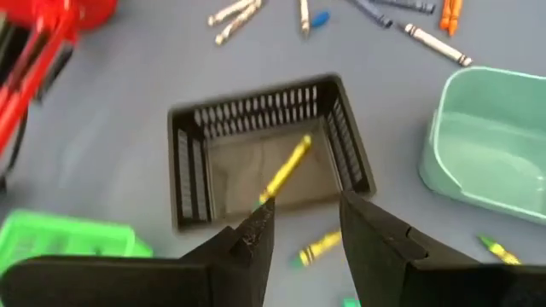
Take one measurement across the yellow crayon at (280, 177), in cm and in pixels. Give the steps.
True size ≈ 7.9 cm
Edge pixels: (262, 203), (310, 138)
Size in the image = √((310 − 262)² + (203 − 138)²) = 81 px
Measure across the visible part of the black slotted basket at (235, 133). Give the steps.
True size ≈ 15.5 cm
Edge pixels: (170, 170), (358, 133)
Size in the image = √((358 − 170)² + (170 − 133)²) = 192 px
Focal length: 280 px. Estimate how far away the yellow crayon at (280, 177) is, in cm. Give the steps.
Distance from the camera = focal length × true size / size in the image = 280 × 7.9 / 81 = 27.3 cm
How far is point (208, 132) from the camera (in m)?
0.28
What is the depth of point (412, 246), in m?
0.06
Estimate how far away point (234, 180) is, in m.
0.27
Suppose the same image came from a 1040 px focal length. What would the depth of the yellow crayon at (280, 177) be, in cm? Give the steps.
Distance from the camera = focal length × true size / size in the image = 1040 × 7.9 / 81 = 101.4 cm
